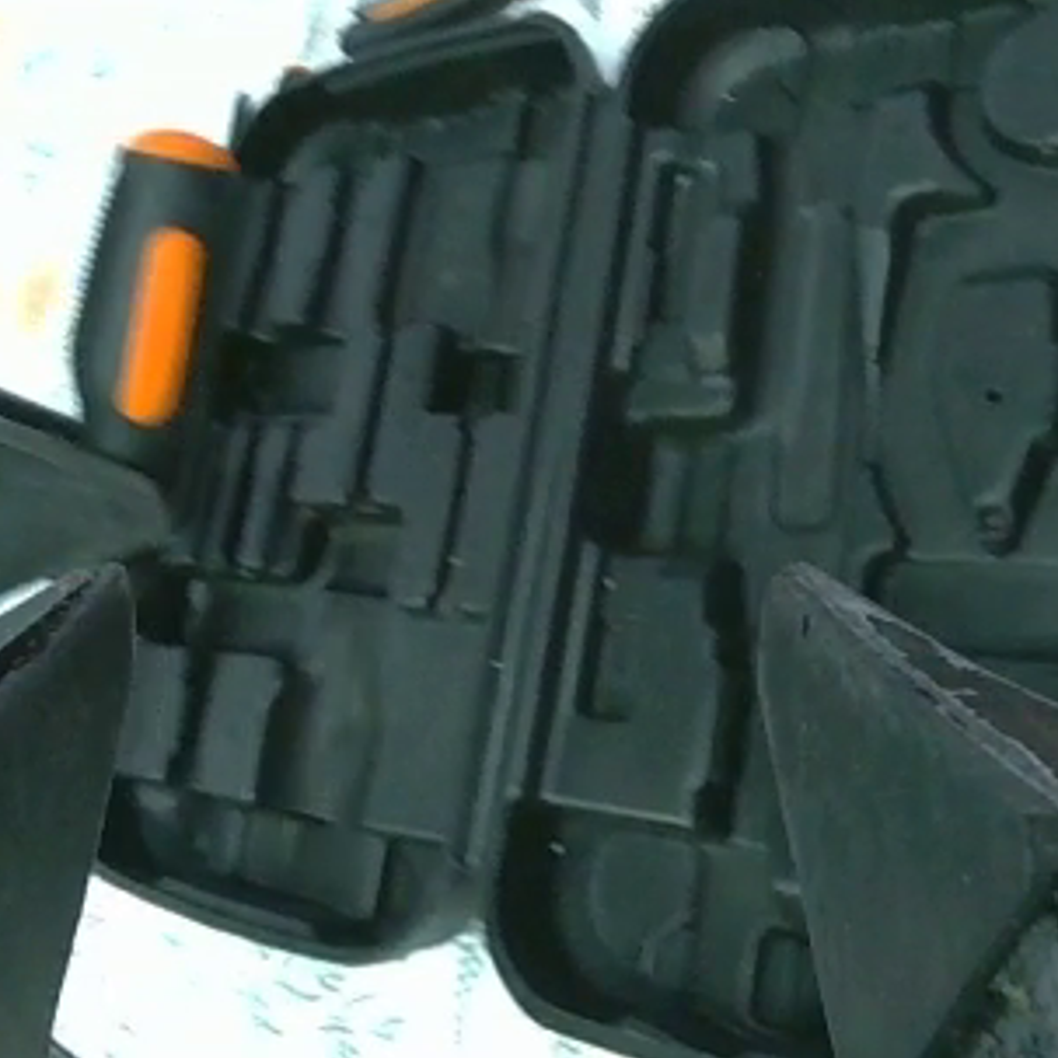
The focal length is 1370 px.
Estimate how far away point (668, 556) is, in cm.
31.9
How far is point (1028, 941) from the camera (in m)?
0.08
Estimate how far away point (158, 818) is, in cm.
38.6
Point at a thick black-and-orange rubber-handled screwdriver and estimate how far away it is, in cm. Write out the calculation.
Location: (176, 190)
Opposite edges: (112, 458), (189, 135)
Apparent size = √((189 - 112)² + (458 - 135)²) = 332 px
True size ≈ 6.7 cm
Depth = focal length · true size / apparent size = 1370 · 6.7 / 332 = 27.6 cm
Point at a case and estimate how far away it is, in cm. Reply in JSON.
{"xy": [860, 291], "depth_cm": 31.1}
